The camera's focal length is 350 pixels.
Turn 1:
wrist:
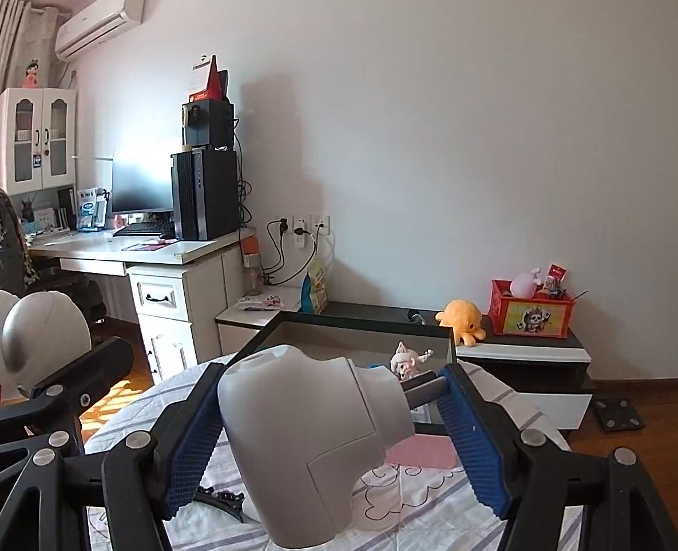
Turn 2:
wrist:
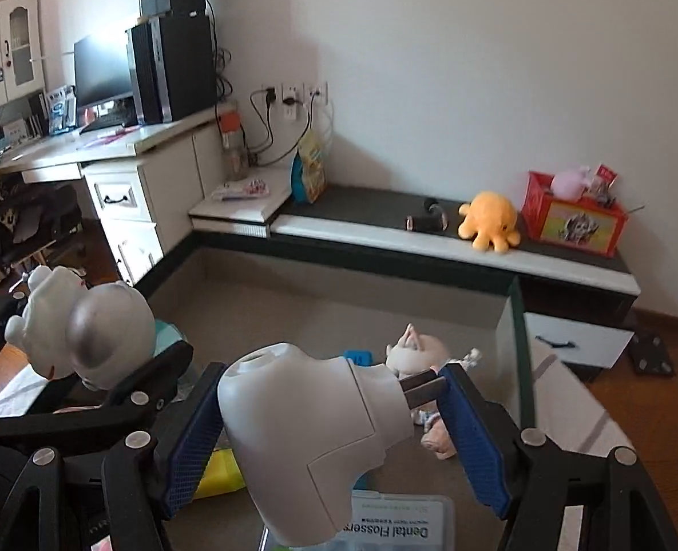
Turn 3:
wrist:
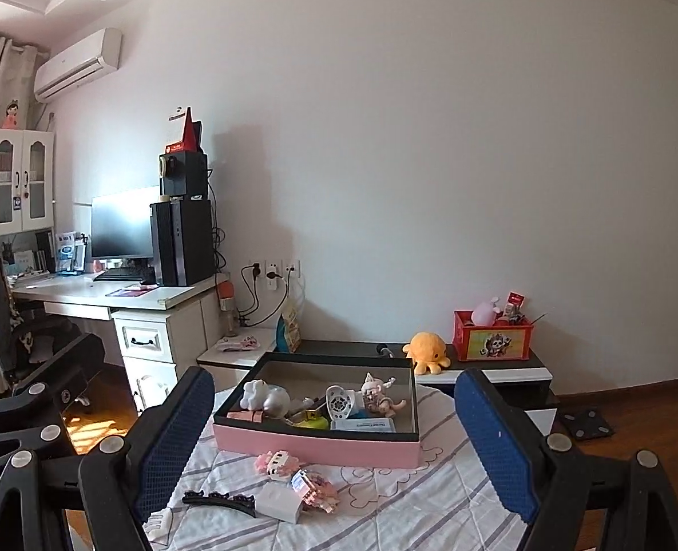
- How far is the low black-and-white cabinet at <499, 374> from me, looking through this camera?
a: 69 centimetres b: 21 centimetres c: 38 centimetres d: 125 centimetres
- d
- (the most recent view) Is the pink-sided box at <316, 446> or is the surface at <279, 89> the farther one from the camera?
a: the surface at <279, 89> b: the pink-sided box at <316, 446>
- a
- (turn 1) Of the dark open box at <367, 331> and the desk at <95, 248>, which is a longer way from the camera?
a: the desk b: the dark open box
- a
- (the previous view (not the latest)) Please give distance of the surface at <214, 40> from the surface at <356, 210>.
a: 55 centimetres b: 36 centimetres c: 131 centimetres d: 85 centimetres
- d
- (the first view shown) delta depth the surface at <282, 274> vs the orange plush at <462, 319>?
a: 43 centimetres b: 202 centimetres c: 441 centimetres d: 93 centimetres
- a
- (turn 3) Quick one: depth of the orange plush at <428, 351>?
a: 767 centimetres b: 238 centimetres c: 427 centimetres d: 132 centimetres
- d
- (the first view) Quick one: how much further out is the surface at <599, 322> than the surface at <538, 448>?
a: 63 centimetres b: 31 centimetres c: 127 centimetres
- c
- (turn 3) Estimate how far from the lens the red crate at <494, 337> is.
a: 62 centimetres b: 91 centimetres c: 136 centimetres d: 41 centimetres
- c
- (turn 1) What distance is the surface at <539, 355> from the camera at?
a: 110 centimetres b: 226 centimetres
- a
